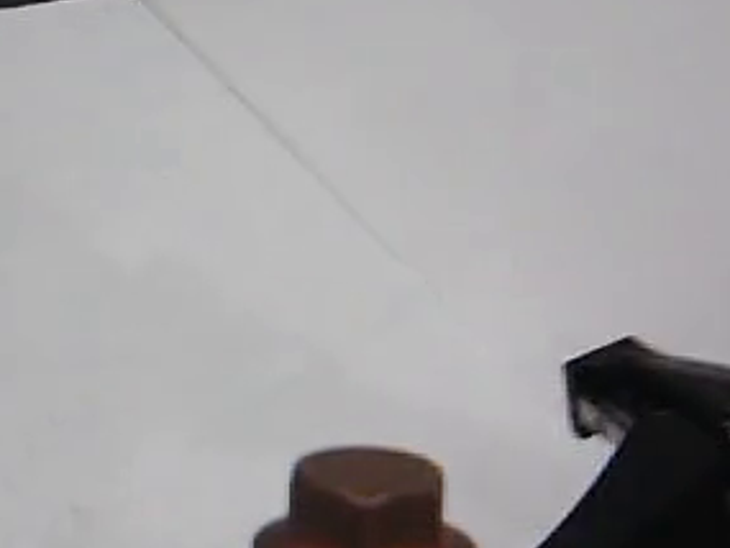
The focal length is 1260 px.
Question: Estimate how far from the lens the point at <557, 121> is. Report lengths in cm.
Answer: 71.6

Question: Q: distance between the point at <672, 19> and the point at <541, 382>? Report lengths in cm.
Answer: 22.9

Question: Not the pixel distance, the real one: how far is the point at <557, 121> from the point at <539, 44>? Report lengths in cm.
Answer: 4.4

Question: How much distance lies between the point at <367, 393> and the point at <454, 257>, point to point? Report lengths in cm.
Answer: 13.3

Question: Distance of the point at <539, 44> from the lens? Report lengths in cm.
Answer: 70.9

